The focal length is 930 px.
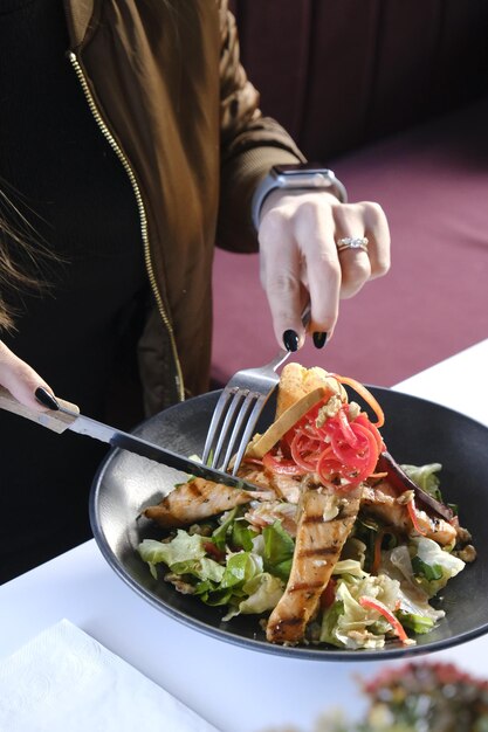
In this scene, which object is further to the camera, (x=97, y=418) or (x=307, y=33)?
(x=307, y=33)

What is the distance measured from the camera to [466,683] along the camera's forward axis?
0.21 m

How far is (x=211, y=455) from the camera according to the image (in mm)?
976

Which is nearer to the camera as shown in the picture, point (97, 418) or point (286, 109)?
point (97, 418)

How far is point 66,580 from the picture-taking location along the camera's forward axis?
865mm

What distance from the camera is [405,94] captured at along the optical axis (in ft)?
8.70

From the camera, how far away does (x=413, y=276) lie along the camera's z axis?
1995mm

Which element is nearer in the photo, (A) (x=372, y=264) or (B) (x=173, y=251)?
(A) (x=372, y=264)

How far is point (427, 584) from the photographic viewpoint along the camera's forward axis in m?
0.85

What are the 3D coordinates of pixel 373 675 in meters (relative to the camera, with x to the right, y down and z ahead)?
(0.03, 0.08, 0.24)

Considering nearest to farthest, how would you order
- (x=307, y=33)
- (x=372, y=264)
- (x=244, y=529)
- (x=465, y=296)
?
(x=244, y=529) < (x=372, y=264) < (x=465, y=296) < (x=307, y=33)

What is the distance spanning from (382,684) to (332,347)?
1581 mm

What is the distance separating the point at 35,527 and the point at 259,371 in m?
0.60

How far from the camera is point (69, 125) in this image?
1.21m

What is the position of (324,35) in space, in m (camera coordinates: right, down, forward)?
(0.20, -0.82, 2.32)

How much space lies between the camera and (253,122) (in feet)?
5.13

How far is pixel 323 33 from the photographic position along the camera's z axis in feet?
7.60

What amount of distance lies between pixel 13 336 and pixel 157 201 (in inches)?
10.8

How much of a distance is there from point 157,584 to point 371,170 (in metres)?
1.80

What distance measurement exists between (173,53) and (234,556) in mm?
789

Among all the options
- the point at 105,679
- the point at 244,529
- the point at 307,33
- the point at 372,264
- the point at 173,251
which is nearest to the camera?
the point at 105,679

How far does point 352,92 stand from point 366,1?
229 millimetres

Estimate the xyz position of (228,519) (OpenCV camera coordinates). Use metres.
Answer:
(-0.01, 0.15, 0.91)
